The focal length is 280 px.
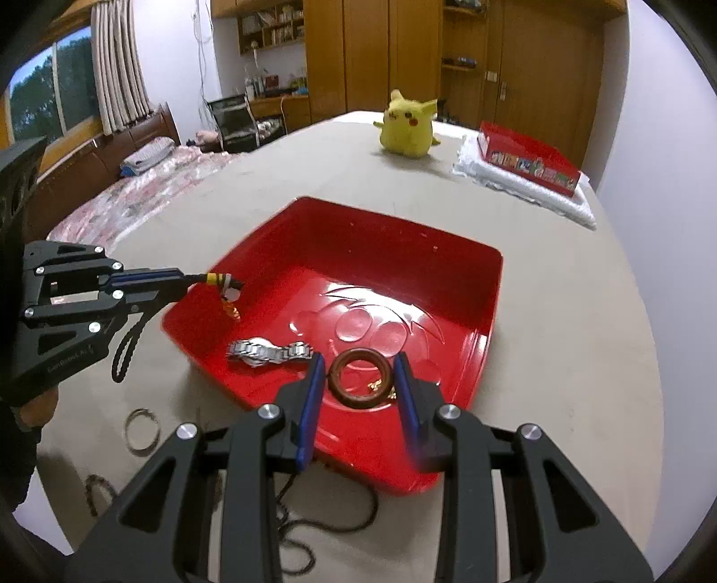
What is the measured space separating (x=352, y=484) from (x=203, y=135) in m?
2.921

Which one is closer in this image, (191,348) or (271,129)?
(191,348)

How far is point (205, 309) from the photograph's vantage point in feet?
0.786

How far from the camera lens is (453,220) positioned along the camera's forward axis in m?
0.398

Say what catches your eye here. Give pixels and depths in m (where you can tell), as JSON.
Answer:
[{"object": "bed", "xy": [148, 179], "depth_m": 1.436}, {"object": "table", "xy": [559, 337], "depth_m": 0.251}, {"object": "curtained window", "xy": [67, 90]}]

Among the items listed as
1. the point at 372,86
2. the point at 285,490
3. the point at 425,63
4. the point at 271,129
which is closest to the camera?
the point at 285,490

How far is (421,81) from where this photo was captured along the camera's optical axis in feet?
4.753

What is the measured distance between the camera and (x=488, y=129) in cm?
61.3

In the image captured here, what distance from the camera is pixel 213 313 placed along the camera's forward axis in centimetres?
25.1

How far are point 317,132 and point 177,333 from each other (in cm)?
77.8

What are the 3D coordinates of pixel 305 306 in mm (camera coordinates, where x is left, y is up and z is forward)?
(57, -13, 290)

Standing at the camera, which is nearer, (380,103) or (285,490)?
(285,490)

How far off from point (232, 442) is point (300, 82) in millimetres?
3234

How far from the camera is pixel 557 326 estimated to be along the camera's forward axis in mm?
261

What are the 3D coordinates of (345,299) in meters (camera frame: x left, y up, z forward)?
(0.014, -0.006, 0.294)

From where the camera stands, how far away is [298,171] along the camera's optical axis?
1.741 ft

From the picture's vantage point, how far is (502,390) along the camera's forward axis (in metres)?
0.217

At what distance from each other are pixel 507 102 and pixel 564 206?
2.070 meters
